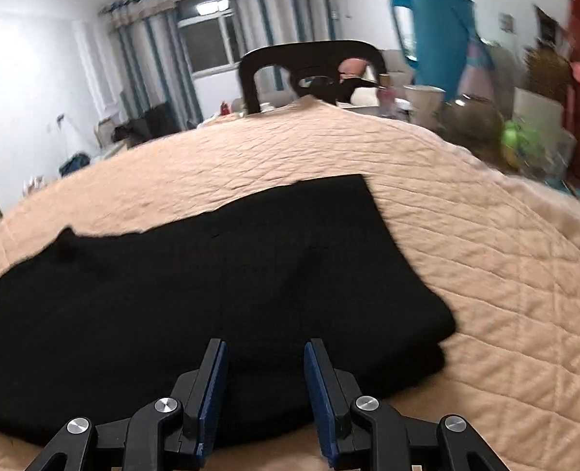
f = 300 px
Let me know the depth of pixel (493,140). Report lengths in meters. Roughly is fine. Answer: I'd say 0.36 meters.
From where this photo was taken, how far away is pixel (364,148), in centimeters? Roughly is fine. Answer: 38 centimeters.
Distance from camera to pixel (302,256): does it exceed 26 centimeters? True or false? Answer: False.
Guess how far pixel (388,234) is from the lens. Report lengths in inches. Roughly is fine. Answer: Around 7 inches.
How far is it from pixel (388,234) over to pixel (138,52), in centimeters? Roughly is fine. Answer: My estimate is 467 centimeters.
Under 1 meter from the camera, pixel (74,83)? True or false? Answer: False.
